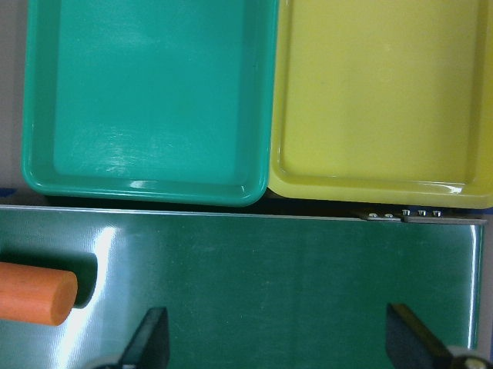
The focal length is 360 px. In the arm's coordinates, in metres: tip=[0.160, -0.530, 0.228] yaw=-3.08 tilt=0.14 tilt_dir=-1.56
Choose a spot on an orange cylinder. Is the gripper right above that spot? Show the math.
Orange cylinder: at (38, 295)
Spot straight below the gripper: (260, 253)
Gap right in the picture ≈ -0.184 m
Gap up in the picture ≈ -0.027 m
Picture right, in the arm's axes = (cos(yaw), sin(yaw)) = (cos(-3.08), sin(-3.08)) = (-0.998, -0.062)
Picture up, in the arm's axes = (-sin(yaw), cos(yaw)) = (0.062, -0.998)
Move = gap right × picture right + gap up × picture up = -0.184 × (-0.998, -0.062) + (-0.027) × (0.062, -0.998) = (0.182, 0.038) m
New position = tip + move = (0.160, -0.530) + (0.182, 0.038) = (0.342, -0.492) m
Distance to move = √(0.182² + 0.038²) = 0.186 m
Lined up (within 0.02 m)? 0.186 ≥ 0.02, so no
